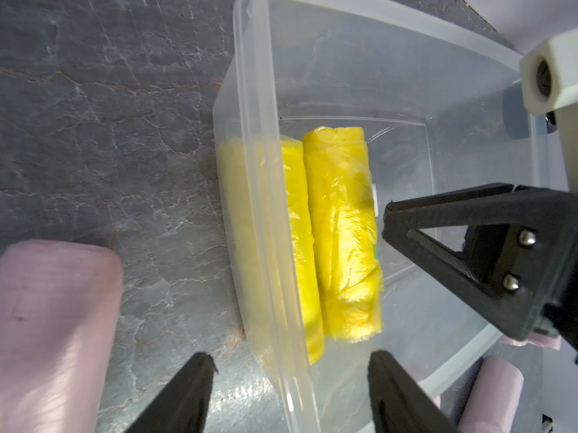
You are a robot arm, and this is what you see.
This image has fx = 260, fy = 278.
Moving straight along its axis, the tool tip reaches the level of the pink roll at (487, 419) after 120 mm.
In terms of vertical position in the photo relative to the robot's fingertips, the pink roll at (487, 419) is further down.
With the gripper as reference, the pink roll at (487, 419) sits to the right.
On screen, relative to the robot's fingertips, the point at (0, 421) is lower.
